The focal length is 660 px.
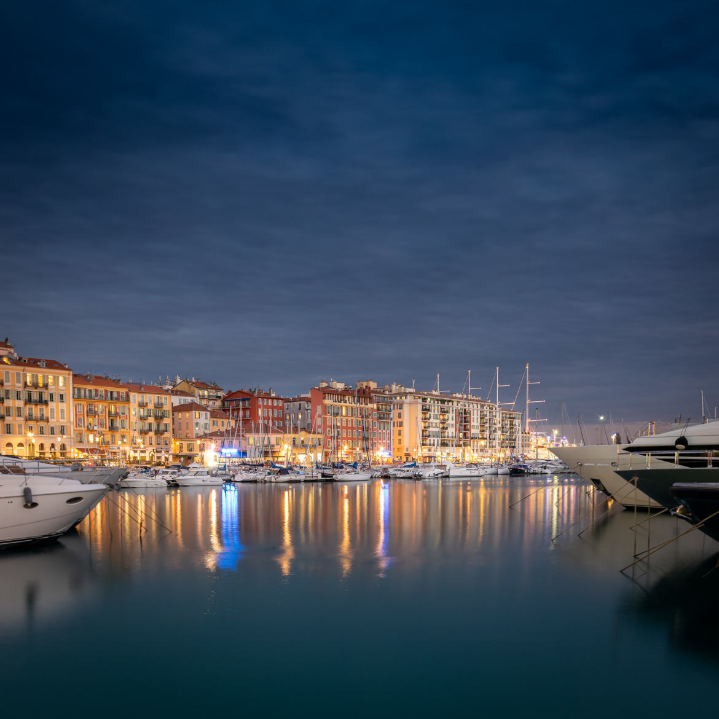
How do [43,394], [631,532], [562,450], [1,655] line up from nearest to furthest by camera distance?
[1,655] → [631,532] → [562,450] → [43,394]

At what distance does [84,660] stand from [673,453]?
24.4 meters

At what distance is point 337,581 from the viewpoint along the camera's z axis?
62.2 ft

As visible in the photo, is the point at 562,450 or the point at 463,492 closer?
the point at 562,450

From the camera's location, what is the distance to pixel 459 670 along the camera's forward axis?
12.1 m

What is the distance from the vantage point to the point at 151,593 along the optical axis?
17.4 metres

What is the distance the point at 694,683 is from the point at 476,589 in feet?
24.8

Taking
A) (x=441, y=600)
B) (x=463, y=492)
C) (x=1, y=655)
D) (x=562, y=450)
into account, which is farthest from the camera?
(x=463, y=492)

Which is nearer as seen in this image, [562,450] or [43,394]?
[562,450]

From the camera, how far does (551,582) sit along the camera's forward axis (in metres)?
18.9

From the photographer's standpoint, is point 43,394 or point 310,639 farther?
point 43,394

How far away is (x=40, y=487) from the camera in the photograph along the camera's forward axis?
881 inches

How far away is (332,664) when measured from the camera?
1239 cm

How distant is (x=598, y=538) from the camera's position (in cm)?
2747

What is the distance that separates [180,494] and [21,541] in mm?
36225

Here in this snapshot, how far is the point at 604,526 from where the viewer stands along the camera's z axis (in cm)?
3147

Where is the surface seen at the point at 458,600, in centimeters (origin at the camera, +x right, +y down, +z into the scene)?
(254, 620, 1709)

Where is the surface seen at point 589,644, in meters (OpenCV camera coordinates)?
(4.65, 5.76, 13.40)

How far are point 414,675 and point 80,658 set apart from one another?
6.31m

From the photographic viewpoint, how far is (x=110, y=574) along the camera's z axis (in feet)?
65.2

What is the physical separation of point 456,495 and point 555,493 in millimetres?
9777

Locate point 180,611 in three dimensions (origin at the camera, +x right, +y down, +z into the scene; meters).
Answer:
(-4.25, 5.98, 15.73)

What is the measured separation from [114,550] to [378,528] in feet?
41.1
